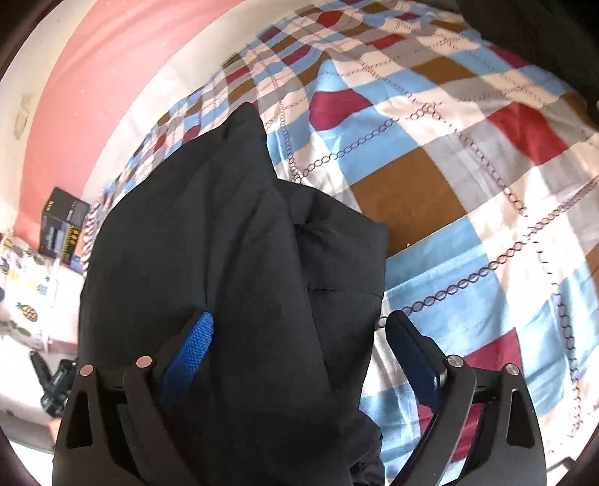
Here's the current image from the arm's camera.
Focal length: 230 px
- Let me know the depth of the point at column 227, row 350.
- 0.115 m.
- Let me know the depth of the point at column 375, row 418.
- 0.108 m.
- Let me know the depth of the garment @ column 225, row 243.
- 0.136 m.
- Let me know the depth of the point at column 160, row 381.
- 0.061 m.
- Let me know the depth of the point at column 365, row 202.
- 0.168 m.
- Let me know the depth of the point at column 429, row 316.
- 0.116 m.
